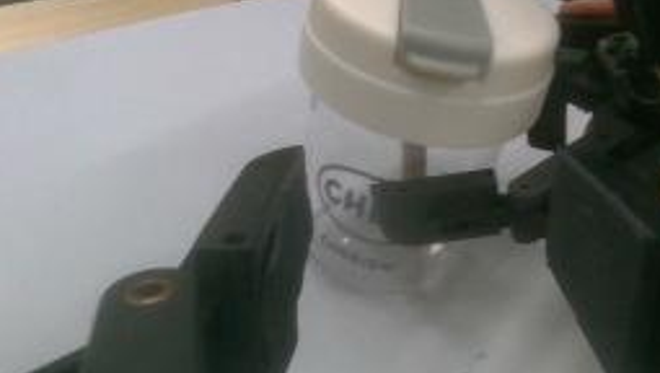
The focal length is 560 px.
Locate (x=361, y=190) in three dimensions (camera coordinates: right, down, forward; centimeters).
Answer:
(1.1, 0.1, 18.9)

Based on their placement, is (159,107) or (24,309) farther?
(159,107)

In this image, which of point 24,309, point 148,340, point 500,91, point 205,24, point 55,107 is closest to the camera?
point 148,340

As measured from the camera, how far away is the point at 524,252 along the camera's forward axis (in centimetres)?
25.7

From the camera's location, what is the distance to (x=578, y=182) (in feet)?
0.291

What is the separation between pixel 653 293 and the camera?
2.77 inches

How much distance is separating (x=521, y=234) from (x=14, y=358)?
16.6 centimetres

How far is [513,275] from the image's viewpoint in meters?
0.245

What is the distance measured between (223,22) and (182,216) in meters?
0.193

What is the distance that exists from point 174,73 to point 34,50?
7.9cm

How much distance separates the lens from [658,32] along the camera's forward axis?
0.506ft

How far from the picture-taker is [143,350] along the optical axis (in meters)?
0.062

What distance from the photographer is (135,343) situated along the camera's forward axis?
0.063 metres

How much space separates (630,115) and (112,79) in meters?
0.266

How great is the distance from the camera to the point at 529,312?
230 millimetres

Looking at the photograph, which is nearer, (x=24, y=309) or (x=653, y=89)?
(x=653, y=89)

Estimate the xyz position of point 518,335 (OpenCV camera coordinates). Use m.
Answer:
(0.075, 0.059, 0.221)
